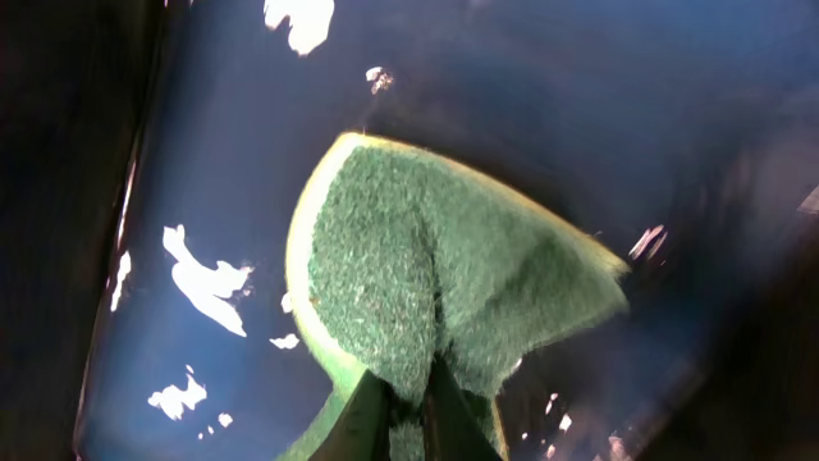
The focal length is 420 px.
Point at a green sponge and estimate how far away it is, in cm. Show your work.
Location: (437, 264)
Endpoints: (405, 398), (490, 179)
Size in pixels = √((490 − 405)² + (398 − 179)²) = 235 px
Real size ≈ 5.4 cm
Depth = focal length × real size ÷ size in pixels = 420 × 5.4 ÷ 235 = 9.7 cm
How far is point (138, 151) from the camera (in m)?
0.110
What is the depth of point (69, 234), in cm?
10.5
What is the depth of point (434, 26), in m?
0.096
